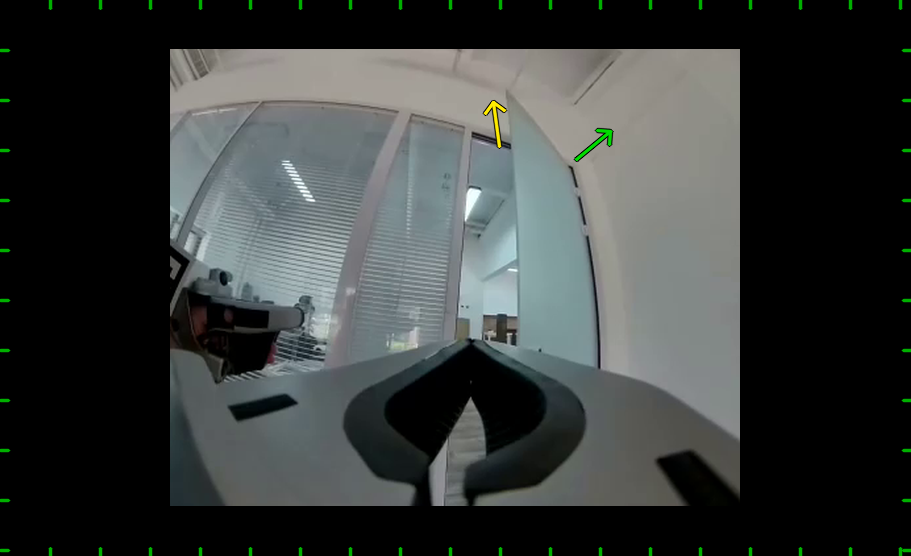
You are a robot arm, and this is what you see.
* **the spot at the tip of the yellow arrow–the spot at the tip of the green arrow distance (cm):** 108.0
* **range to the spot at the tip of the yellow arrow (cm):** 121.8
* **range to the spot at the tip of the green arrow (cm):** 111.5
